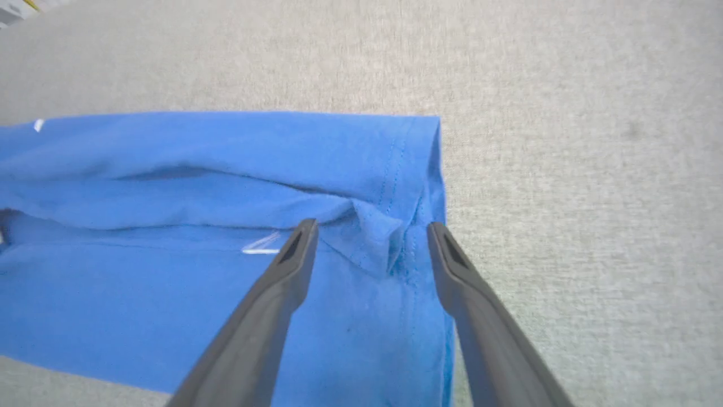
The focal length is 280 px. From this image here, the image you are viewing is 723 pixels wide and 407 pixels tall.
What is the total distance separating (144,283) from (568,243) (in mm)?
216

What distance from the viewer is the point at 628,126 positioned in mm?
136

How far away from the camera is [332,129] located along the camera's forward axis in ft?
0.468

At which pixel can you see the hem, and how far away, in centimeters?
[398, 164], 13.2 centimeters

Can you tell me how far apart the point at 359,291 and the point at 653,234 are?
13.3 centimetres

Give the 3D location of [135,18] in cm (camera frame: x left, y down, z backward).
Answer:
(21.7, -17.6, -25.3)

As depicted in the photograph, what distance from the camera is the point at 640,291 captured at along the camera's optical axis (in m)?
0.114

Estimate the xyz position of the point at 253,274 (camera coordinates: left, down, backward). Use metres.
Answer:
(0.056, 0.036, -0.141)

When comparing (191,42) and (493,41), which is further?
(191,42)

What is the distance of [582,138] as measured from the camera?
13.8cm

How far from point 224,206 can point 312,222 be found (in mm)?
72

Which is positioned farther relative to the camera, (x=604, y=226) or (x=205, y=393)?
(x=604, y=226)

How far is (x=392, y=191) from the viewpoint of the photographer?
130 millimetres

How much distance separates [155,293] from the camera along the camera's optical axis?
14.8 centimetres

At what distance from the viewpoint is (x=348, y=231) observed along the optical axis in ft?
0.443

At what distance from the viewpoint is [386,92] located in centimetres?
16.5

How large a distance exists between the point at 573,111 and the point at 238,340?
0.582ft

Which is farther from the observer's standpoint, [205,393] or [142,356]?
[142,356]
